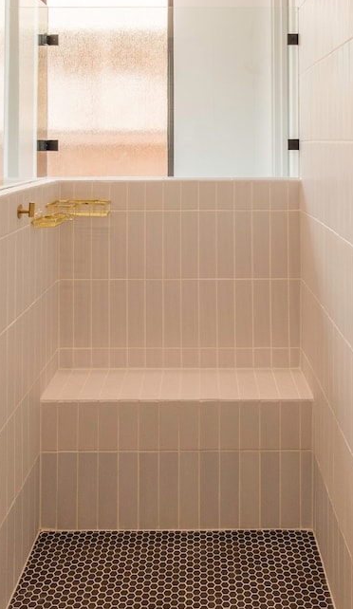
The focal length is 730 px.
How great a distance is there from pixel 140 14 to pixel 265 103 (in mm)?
565

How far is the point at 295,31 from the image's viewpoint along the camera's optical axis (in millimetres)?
2518

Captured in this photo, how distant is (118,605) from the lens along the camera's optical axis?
1.94 m

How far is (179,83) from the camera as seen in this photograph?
264 cm

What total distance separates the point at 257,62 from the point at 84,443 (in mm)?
1481

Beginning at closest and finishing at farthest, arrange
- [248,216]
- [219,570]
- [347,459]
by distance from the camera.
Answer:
1. [347,459]
2. [219,570]
3. [248,216]

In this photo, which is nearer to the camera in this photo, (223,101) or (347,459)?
(347,459)

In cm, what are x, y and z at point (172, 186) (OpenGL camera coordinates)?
(-2, 42, -258)

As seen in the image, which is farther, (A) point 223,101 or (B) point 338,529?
(A) point 223,101

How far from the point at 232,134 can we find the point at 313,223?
0.57 metres

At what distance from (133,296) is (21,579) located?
3.25 ft

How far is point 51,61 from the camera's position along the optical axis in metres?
2.64

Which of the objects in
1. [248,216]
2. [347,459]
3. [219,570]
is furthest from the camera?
[248,216]

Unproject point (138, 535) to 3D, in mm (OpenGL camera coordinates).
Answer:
(-118, -717, -2326)

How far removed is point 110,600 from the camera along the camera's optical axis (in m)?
1.96

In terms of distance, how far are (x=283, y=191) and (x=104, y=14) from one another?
0.93 meters

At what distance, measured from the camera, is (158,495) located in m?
2.34

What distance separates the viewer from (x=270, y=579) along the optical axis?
80.7 inches

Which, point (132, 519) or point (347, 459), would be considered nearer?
point (347, 459)

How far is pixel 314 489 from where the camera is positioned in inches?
89.8

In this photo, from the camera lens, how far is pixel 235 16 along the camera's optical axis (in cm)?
261

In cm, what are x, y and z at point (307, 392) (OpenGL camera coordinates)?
(43, -28, -236)

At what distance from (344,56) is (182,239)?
3.46 feet
